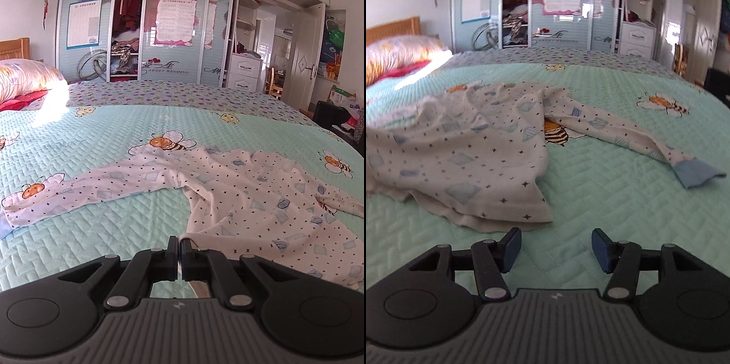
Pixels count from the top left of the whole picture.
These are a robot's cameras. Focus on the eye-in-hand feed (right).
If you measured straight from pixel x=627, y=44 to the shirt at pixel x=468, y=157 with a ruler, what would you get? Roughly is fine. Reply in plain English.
The 3D distance between pixel x=627, y=44 and the shirt at pixel x=468, y=157 comes to 2.42 metres.

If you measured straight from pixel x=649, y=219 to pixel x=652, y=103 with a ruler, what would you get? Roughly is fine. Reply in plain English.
The 3D distance between pixel x=649, y=219 and pixel x=652, y=103 comes to 0.38 metres.

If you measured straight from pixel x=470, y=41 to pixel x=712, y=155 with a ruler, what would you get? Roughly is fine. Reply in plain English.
The 3D distance between pixel x=470, y=41 and pixel x=712, y=155 comes to 2.85 metres.

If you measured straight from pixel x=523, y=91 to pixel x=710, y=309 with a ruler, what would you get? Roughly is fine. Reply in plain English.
The 3D distance between pixel x=523, y=91 and pixel x=710, y=309 comes to 0.46 metres.

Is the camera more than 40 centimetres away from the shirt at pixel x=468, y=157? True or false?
False

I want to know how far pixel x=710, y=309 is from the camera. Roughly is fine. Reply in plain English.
Along the camera's viewing axis, pixel x=710, y=309 is 0.04 metres out.

